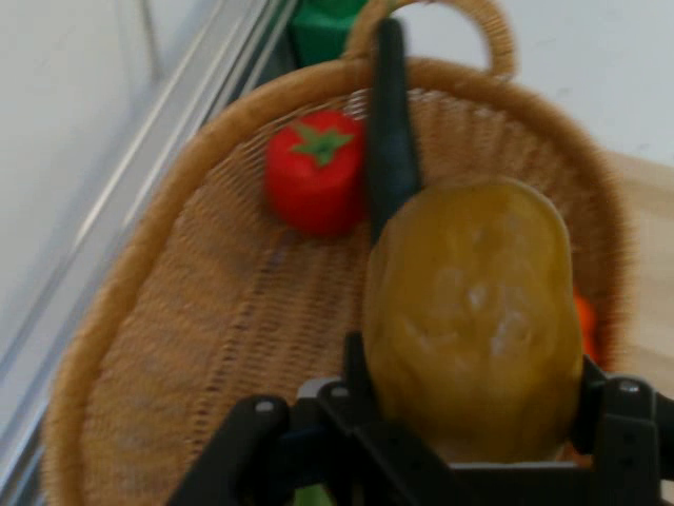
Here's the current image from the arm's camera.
- Quick one: depth of the red tomato @ <314, 180>? Give it in centimetres.
- It's roughly 37.9 centimeters from the lens.
- Quick one: depth of the potato @ <474, 316>? Give it in centimetres.
- It's roughly 13.8 centimeters from the lens.
- Quick one: depth of the spot at <65, 339>? Give it in centimetres.
- It's roughly 44.5 centimeters from the lens.
- Quick one: depth of the spot at <543, 375>? Give it in centimetres.
- It's roughly 13.9 centimeters from the lens.
- Quick one: depth of the spot at <184, 79>? Give it in centimetres.
- It's roughly 57.6 centimeters from the lens.
- Quick one: depth of the spot at <414, 370>? Give it in centimetres.
- It's roughly 13.8 centimeters from the lens.
- How far back from the lens is the spot at <543, 285>? Give it in centimetres.
- Depth: 14.4 centimeters.
